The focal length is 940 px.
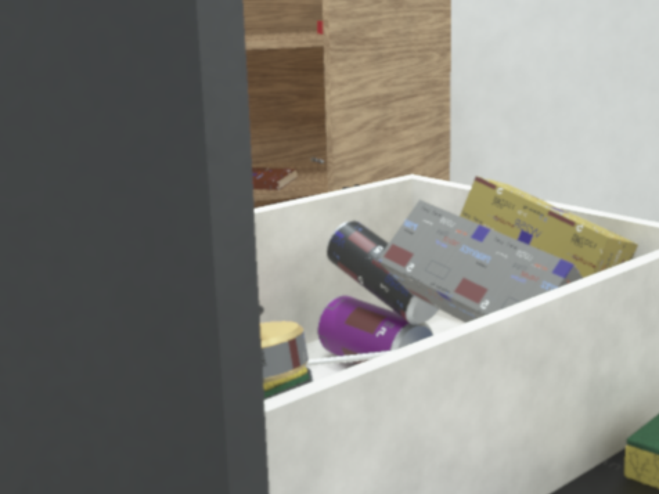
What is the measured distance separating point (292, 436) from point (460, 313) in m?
0.32

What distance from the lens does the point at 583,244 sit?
0.88 meters

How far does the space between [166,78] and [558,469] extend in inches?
22.34

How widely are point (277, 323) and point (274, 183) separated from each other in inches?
46.21

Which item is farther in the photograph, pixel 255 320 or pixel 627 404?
pixel 627 404

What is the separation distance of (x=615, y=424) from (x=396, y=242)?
252mm

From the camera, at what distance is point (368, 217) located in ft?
3.65

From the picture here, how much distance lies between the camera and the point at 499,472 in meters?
0.71

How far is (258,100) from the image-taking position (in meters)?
2.23

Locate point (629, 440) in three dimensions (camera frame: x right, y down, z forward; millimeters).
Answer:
(248, 160, 772)

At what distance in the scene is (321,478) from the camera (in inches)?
23.03

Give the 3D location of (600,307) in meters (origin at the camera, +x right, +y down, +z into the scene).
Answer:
(0.220, 0.049, 0.759)

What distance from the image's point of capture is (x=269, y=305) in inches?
40.87

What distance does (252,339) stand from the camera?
33.6 cm

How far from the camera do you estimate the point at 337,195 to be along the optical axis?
1072 mm
